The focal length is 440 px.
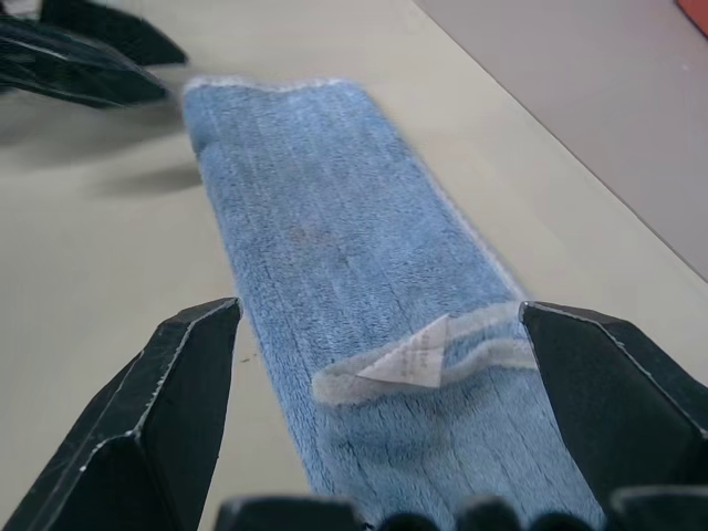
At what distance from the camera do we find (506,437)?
16.5 cm

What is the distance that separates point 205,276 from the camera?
0.20 m

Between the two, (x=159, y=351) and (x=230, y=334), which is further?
(x=230, y=334)

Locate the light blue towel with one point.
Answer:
[322,245]

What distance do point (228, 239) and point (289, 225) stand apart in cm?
3.0

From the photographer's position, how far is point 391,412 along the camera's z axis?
16.6 cm

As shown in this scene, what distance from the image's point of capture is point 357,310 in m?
0.19

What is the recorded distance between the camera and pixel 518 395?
0.17 metres

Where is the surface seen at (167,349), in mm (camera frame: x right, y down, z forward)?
(-29, 13, 70)

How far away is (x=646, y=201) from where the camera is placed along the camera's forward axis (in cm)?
25.4

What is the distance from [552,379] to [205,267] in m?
0.15

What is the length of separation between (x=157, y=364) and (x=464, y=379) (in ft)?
0.45

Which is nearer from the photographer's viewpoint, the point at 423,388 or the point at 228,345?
the point at 228,345

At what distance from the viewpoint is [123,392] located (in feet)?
0.20

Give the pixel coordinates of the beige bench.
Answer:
(101, 254)

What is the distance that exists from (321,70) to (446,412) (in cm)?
22.8

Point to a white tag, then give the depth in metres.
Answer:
(409, 356), 0.181 metres

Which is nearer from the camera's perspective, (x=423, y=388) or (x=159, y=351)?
(x=159, y=351)

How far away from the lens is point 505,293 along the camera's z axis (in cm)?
20.5

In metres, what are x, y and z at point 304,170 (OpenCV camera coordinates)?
(-0.024, -0.051, 0.237)
